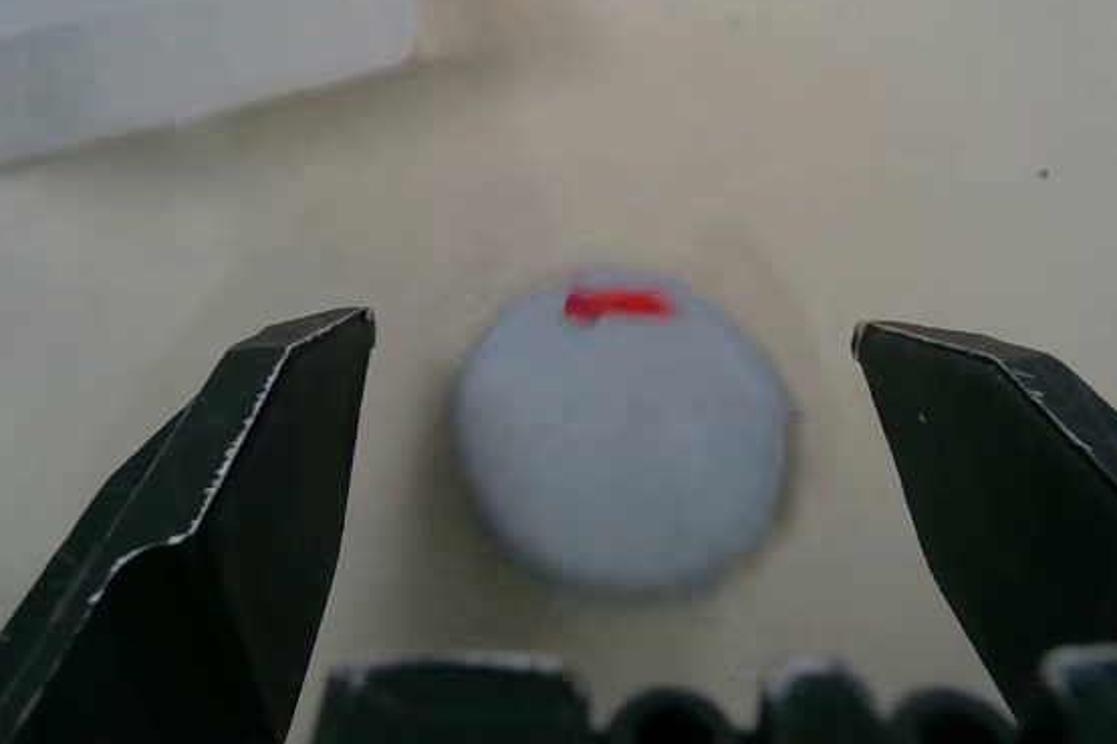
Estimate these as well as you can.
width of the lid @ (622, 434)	5 cm
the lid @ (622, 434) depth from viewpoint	12 cm
